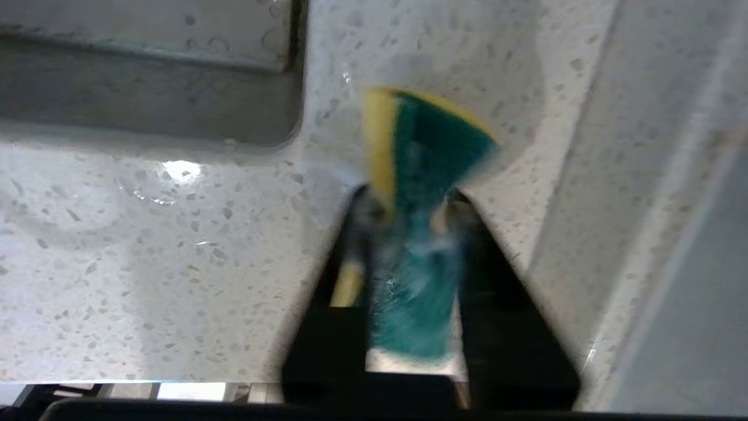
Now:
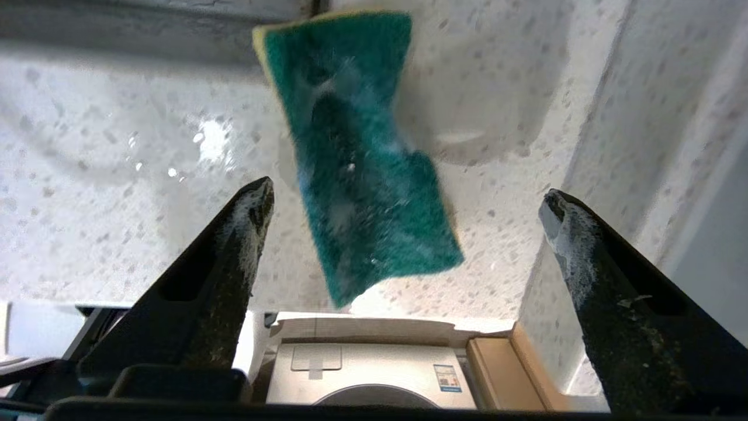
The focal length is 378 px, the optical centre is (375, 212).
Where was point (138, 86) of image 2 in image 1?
[105, 165]
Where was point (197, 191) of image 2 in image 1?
[166, 266]
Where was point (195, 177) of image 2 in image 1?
[163, 252]
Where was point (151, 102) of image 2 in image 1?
[118, 180]
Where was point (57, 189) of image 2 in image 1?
[12, 267]
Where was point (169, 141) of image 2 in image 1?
[137, 218]
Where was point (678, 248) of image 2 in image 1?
[642, 327]
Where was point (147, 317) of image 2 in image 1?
on the gripper
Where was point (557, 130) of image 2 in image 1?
[525, 203]
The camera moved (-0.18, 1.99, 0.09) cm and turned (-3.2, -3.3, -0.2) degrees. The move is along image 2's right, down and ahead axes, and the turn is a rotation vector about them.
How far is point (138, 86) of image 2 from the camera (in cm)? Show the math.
In image 1: (105, 165)
Lens distortion: small
Corrected for the turn = (105, 165) rotated by (3.2, 3.3, 0.2) degrees = (135, 145)
Disparity in y = 145 - 86 = 59 px
Pixels from centre = 145 - 212 = -67 px
Depth = (focal length * move down - pixels from centre * move ahead) / disparity = (378 * 1.99 - (-67) * 0.09) / 59 = (752.22 - (-6.03)) / 59 = 758.25 / 59 = 12.9 cm
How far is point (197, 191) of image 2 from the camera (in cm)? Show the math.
In image 1: (166, 266)
Lens distortion: small
Corrected for the turn = (166, 266) rotated by (3.2, 3.3, 0.2) degrees = (195, 243)
Disparity in y = 243 - 191 = 52 px
Pixels from centre = 243 - 212 = 31 px
Depth = (focal length * move down - pixels from centre * move ahead) / disparity = (378 * 1.99 - 31 * 0.09) / 52 = (752.22 - 2.79) / 52 = 749.43 / 52 = 14.4 cm
